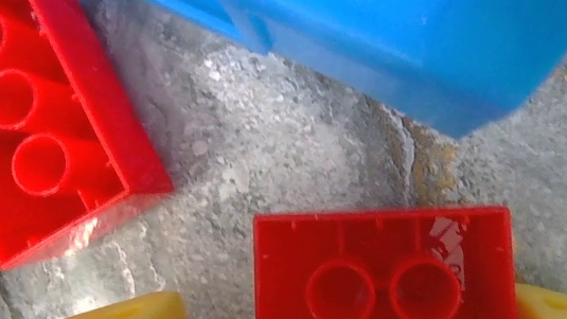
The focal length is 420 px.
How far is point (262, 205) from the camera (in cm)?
10.3
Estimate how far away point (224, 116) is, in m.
0.10
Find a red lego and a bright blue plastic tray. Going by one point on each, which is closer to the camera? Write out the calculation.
Red lego: pixel (393, 298), depth ~ 7.6 cm
Bright blue plastic tray: pixel (441, 4), depth ~ 4.6 cm
Comparison: 4.6 < 7.6
Closer to the camera: bright blue plastic tray
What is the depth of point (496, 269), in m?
0.08
